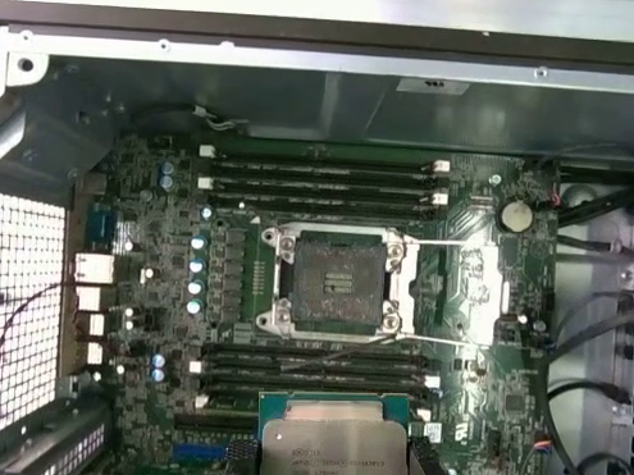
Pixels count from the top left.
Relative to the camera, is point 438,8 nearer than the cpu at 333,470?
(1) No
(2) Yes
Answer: 1
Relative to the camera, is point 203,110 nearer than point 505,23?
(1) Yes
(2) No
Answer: 1
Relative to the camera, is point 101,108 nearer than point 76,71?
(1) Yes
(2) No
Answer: 2
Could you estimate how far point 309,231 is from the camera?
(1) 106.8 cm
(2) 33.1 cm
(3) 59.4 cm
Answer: 2
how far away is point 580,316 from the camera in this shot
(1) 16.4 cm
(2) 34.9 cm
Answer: 2
